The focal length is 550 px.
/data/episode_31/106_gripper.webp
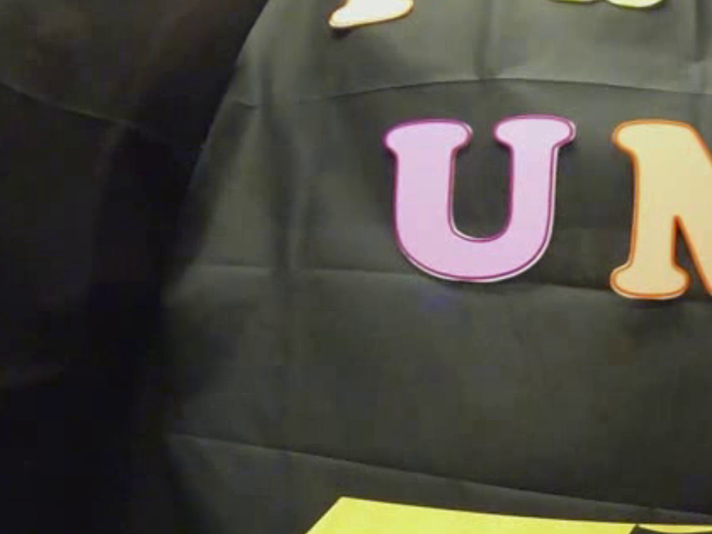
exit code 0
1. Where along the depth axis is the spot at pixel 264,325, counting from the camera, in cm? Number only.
92
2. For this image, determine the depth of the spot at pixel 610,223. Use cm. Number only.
69
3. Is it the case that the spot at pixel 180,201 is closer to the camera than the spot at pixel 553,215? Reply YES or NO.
NO
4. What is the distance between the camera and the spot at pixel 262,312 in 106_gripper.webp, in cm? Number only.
92
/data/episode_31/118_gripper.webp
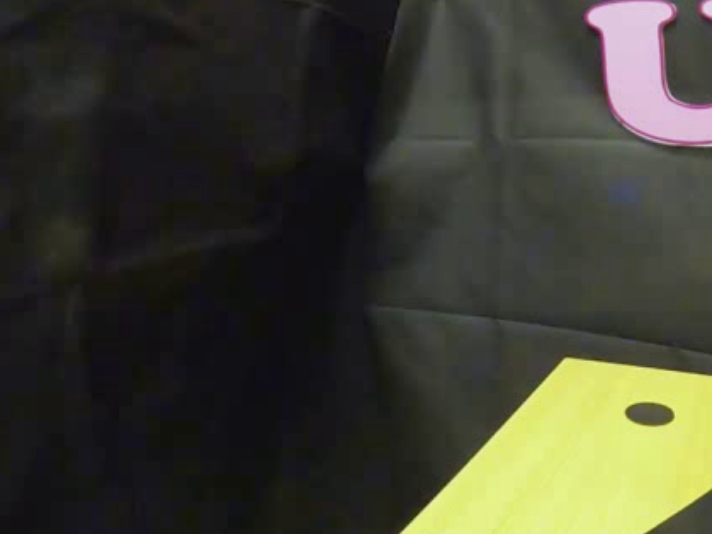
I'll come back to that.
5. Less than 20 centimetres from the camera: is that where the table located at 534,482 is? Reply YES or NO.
NO
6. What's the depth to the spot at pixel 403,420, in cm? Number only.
96
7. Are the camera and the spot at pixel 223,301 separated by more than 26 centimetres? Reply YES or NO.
YES
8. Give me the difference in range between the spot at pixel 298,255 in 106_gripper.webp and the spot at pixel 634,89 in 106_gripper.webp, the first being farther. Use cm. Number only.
22
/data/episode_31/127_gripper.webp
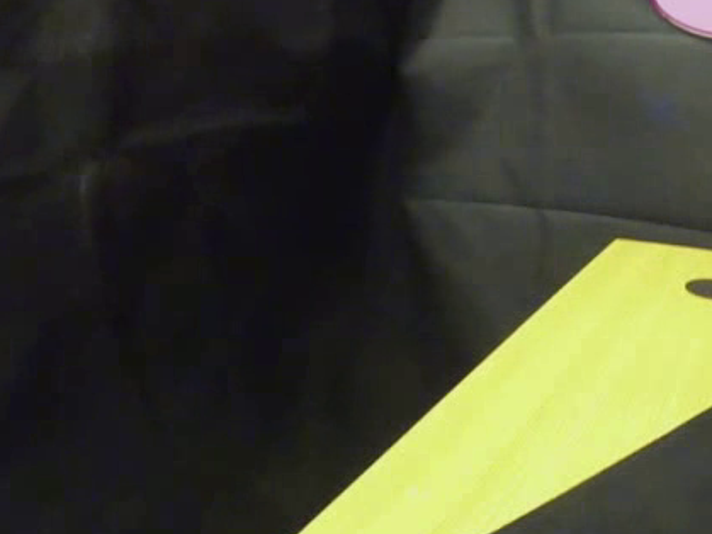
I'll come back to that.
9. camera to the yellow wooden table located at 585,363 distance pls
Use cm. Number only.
31
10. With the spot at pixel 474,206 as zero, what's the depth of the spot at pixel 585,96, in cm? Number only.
-15
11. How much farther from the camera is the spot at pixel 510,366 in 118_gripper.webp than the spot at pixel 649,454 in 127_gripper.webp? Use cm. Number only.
64
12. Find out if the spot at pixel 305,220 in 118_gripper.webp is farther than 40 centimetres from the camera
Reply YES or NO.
YES
